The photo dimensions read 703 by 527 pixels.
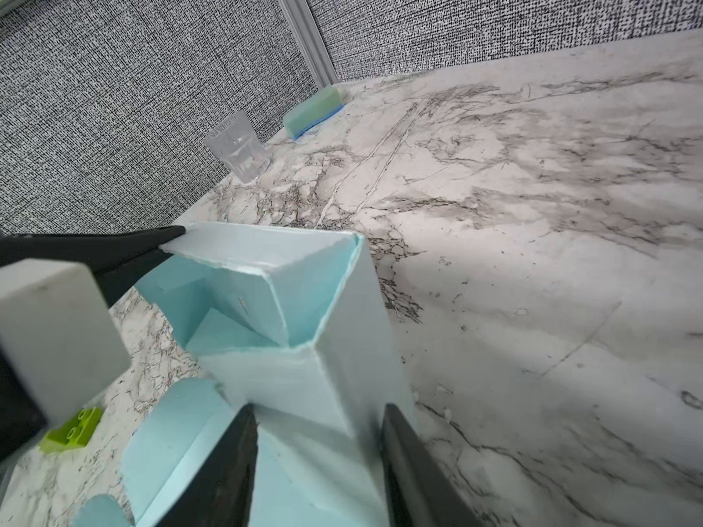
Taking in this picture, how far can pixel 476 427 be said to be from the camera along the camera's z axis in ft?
0.496

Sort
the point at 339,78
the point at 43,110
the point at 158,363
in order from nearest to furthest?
the point at 158,363 < the point at 43,110 < the point at 339,78

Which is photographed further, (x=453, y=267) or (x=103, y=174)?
(x=103, y=174)

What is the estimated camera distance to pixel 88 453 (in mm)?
249

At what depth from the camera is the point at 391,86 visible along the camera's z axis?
485 millimetres

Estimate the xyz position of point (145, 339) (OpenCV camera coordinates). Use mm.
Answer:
(-245, 85, 327)

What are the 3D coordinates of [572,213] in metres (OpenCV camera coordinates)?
(0.137, -0.030, 0.202)

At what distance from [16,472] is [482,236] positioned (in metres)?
0.497

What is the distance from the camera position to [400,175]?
0.314m

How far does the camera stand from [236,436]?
7.6 cm

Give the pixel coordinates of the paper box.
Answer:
[298, 379]

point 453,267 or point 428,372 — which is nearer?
point 428,372

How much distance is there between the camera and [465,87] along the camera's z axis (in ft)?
1.222

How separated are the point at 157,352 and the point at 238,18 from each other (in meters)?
0.630

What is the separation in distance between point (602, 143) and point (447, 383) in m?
0.197

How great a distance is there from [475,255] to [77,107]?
684 mm

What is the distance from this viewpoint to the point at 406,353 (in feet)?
0.617

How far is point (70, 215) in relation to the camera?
20.34 inches
